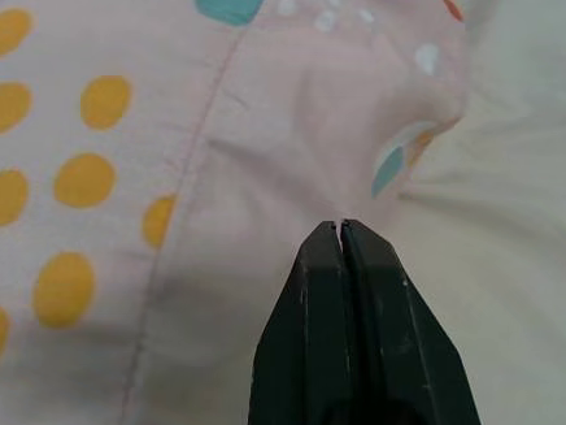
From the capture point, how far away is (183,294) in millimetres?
124

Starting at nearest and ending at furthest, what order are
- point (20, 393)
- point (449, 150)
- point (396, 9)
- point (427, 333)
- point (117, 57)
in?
point (427, 333) < point (20, 393) < point (117, 57) < point (396, 9) < point (449, 150)

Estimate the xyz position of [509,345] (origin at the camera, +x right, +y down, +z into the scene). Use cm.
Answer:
(10.6, 6.1, 24.8)

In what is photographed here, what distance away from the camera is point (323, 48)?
154mm

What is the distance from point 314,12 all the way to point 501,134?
19.4cm

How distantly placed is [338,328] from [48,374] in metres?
0.071

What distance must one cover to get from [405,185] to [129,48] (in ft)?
0.623

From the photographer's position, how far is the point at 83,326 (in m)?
0.115

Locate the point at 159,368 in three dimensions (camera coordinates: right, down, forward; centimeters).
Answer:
(-2.8, 3.5, 12.3)

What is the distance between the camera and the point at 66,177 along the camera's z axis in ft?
0.403

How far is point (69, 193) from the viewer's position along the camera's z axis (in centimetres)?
12.2

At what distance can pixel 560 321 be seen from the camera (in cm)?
25.0

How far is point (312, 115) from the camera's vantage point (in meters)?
0.149

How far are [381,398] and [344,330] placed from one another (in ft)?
0.034

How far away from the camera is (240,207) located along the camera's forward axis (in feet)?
0.438

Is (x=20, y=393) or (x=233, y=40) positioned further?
(x=233, y=40)

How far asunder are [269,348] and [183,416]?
6.5 centimetres

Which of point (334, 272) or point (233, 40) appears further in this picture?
point (233, 40)

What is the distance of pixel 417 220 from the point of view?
28.3 cm

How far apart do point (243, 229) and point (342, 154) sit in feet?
0.156

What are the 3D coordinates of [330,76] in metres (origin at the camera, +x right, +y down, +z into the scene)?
(0.014, -0.041, 0.155)

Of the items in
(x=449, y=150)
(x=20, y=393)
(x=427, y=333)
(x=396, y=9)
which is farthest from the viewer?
(x=449, y=150)

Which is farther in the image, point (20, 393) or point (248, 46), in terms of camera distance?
point (248, 46)
